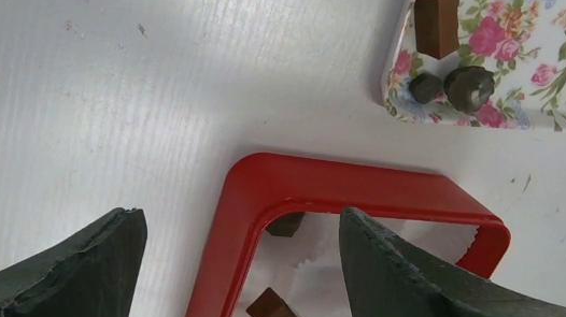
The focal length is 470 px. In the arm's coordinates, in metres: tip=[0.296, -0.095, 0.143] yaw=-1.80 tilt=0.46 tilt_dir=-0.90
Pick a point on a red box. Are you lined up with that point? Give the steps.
Red box: at (244, 184)
Going straight down, the gripper lands at: (173, 79)
Offset right in the picture ≈ 0.033 m
Offset up in the picture ≈ -0.059 m
Picture right, in the arm's axes = (cos(yaw), sin(yaw)) = (cos(-1.80), sin(-1.80)) = (-0.227, -0.974)
Picture up, in the arm's axes = (-sin(yaw), cos(yaw)) = (0.974, -0.227)
Move = offset right × picture right + offset up × picture up = 0.033 × (-0.227, -0.974) + (-0.059) × (0.974, -0.227) = (-0.065, -0.019) m
Target = tip + move = (0.296, -0.095) + (-0.065, -0.019) = (0.231, -0.114) m
Length of the move = √((-0.065)² + (-0.019)²) = 0.068 m
Lined up (within 0.02 m)? 0.068 ≥ 0.02, so no
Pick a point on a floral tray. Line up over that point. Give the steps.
Floral tray: at (534, 33)
Going straight down, the gripper lands at: (173, 79)
Offset right in the picture ≈ 0.232 m
Offset up in the picture ≈ 0.010 m
Picture right, in the arm's axes = (cos(yaw), sin(yaw)) = (cos(-1.80), sin(-1.80)) = (-0.227, -0.974)
Picture up, in the arm's axes = (-sin(yaw), cos(yaw)) = (0.974, -0.227)
Move = offset right × picture right + offset up × picture up = 0.232 × (-0.227, -0.974) + 0.010 × (0.974, -0.227) = (-0.043, -0.228) m
Target = tip + move = (0.296, -0.095) + (-0.043, -0.228) = (0.253, -0.323) m
Length of the move = √((-0.043)² + (-0.228)²) = 0.232 m
Lined up to begin with (within 0.02 m)? 0.232 ≥ 0.02, so no
